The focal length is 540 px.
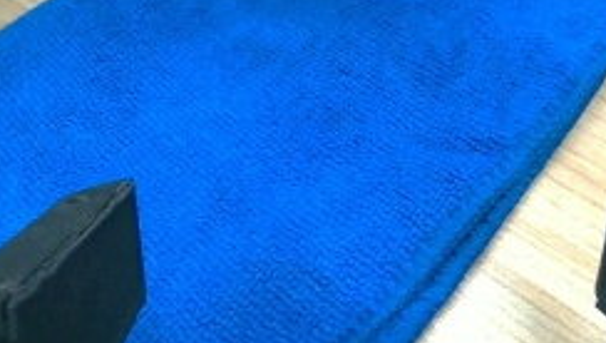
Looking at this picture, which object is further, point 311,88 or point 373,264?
point 311,88

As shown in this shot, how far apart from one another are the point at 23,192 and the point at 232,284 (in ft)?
0.174

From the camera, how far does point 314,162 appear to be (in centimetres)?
13.4

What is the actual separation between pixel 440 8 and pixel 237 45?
6.1 cm

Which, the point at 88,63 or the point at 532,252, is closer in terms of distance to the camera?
the point at 532,252

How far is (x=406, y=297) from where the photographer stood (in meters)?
0.115

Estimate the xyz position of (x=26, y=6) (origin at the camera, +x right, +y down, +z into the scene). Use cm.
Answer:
(-9.9, -5.9, 19.6)

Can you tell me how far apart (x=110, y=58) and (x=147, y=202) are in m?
0.059

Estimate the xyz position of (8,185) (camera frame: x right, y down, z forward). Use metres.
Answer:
(-0.068, 0.003, 0.128)

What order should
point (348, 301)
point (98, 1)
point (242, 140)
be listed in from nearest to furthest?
1. point (348, 301)
2. point (242, 140)
3. point (98, 1)

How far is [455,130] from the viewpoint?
135 mm

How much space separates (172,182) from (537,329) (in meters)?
0.089

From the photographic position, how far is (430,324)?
11.7cm

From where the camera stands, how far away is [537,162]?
0.433 ft

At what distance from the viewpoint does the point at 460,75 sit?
0.143 metres

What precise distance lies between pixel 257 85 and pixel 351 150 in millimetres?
34

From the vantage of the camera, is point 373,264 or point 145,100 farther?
point 145,100

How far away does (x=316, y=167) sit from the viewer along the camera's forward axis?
13.4 centimetres

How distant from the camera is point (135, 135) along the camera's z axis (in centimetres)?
14.5

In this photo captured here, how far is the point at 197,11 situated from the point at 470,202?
10.2cm

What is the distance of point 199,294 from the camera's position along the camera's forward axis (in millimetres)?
106

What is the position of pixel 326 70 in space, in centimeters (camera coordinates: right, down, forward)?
(0.7, -2.8, 15.0)

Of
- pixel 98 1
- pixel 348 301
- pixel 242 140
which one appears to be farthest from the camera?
pixel 98 1
